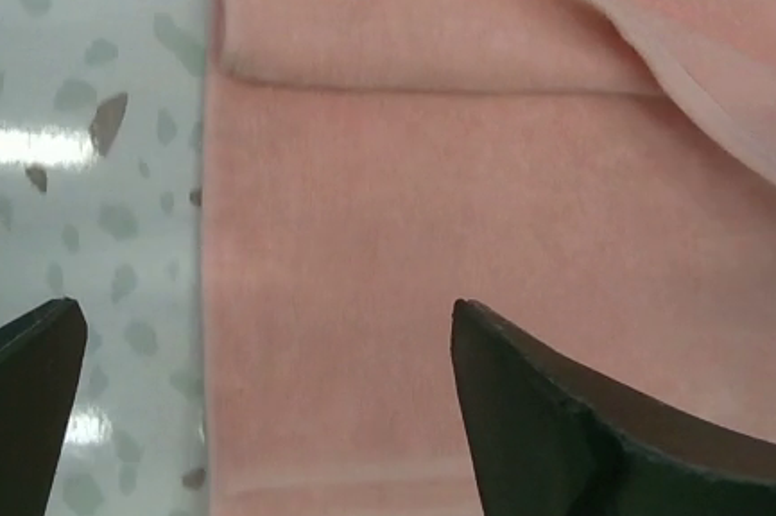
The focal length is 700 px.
> If I wanted my jaws lined up with the pink towel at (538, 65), how far would I slide sideways (centimetres)? Use a full sentence.
I need to move sideways to line up with the pink towel, and the move is 11.9 cm to the right.
> Say the depth of the pink towel. Use centimetres. Answer in a sentence.
The distance from the camera to the pink towel comes out to 32.3 cm.
